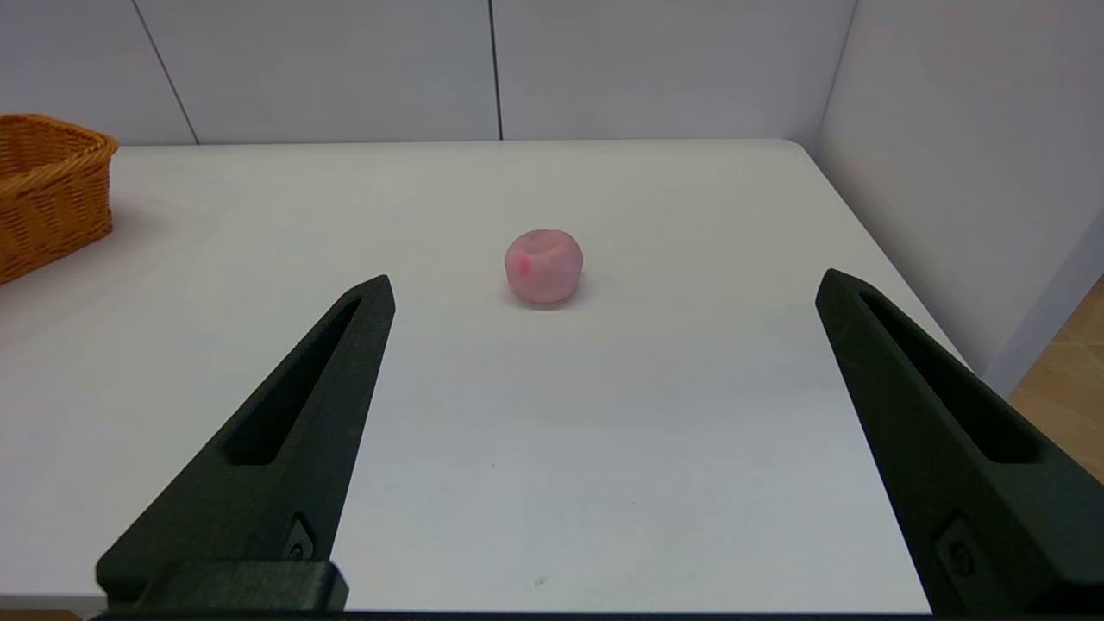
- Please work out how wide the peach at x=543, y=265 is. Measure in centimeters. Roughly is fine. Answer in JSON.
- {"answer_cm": 6}
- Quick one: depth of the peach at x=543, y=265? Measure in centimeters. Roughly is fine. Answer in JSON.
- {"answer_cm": 40}
